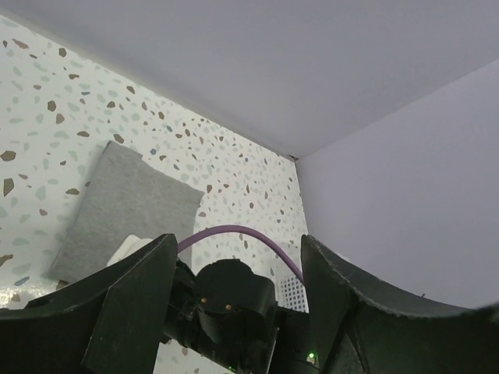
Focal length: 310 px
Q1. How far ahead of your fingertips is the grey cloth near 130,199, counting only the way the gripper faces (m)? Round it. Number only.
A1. 0.25

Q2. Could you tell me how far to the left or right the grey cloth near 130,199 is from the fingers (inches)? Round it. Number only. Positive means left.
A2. 8

